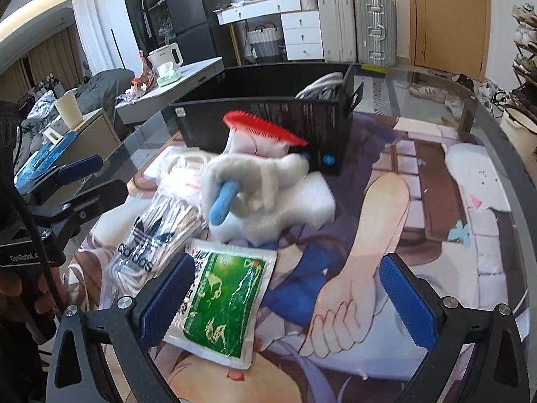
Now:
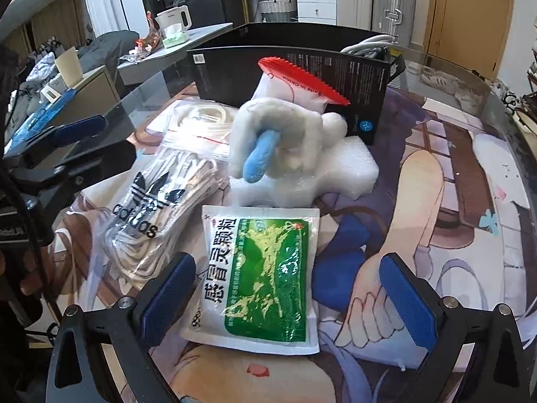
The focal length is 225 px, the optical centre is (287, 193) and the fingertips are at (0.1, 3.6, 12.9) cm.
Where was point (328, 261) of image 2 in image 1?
[292, 284]
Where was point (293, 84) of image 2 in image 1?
[254, 134]
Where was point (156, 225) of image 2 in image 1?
[152, 261]
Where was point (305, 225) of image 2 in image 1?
[261, 264]
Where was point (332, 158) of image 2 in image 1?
[291, 197]
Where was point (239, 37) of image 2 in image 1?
[216, 84]
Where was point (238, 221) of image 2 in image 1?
[209, 255]
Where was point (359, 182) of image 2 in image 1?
[317, 215]
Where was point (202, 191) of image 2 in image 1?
[189, 233]
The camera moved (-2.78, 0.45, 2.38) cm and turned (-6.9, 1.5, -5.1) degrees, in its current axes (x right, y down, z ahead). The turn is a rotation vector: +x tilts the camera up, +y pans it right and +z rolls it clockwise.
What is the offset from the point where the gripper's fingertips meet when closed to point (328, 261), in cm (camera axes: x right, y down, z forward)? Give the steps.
In image 1: (292, 284)
Lens distortion: small
With the camera's turn undone = (292, 284) rotated by (6.9, -1.5, 5.1) degrees = (279, 254)
Disparity in x = 279 − 328 = -49 px
Pixels from centre = 279 − 287 = -8 px
Depth = (focal length × move right − pixels from centre × move ahead) / disparity = (225 × (-2.78) − (-8) × 2.38) / (-49) = (-625.5 − (-19.04)) / (-49) = -606.46 / (-49) = 12.4 cm
Right of the camera ≈ 2.3 cm
Down from the camera ≈ 3.9 cm
From the fingertips = (right, down, depth) − fingertips = (2.3, 3.9, 12.4) − (0.1, 3.6, 12.9) = (2.2, 0.3, -0.5) cm
Between the fingers? maybe
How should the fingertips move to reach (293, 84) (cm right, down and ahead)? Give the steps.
In image 1: (254, 134)
Lens distortion: small
With the camera's turn undone = (254, 134) rotated by (6.9, -1.5, 5.1) degrees = (253, 101)
Disparity in x = 253 − 293 = -40 px
Pixels from centre = 253 − 287 = -34 px
Depth = (focal length × move right − pixels from centre × move ahead) / disparity = (225 × (-2.78) − (-34) × 2.38) / (-40) = (-625.5 − (-80.92)) / (-40) = -544.58 / (-40) = 13.6 cm
Right of the camera ≈ 0.4 cm
Down from the camera ≈ -7.1 cm
From the fingertips = (right, down, depth) − fingertips = (0.4, -7.1, 13.6) − (0.1, 3.6, 12.9) = (0.3, -10.7, 0.7) cm
Between the fingers? no
